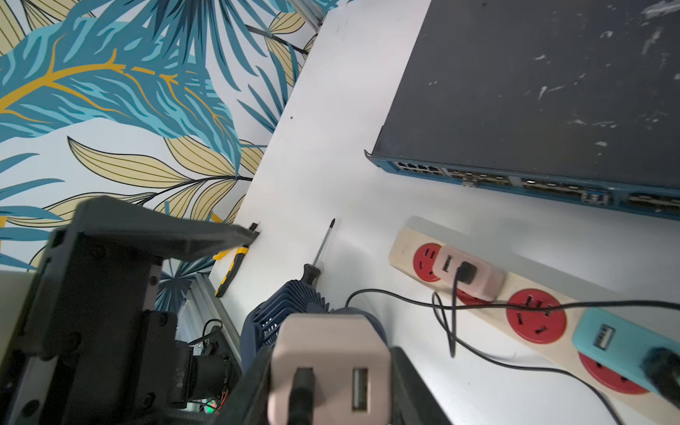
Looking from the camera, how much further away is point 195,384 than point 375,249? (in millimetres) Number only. 58
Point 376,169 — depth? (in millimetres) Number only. 398
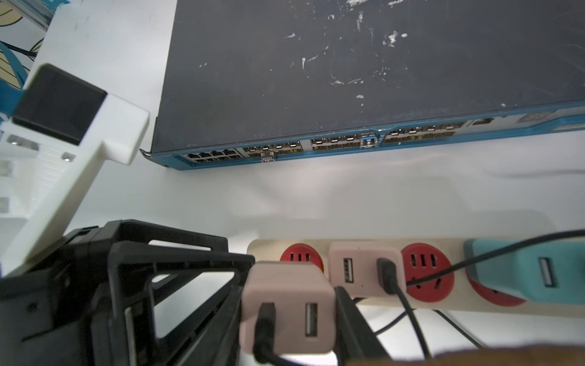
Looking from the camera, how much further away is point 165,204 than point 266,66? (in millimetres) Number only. 37
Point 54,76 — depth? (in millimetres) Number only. 96
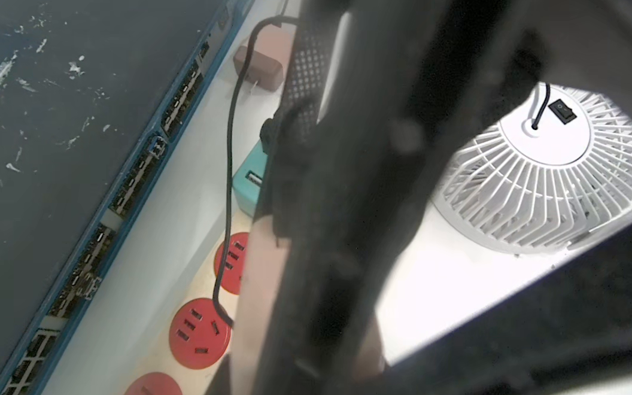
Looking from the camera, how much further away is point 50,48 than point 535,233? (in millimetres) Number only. 41
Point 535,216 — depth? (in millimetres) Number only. 246
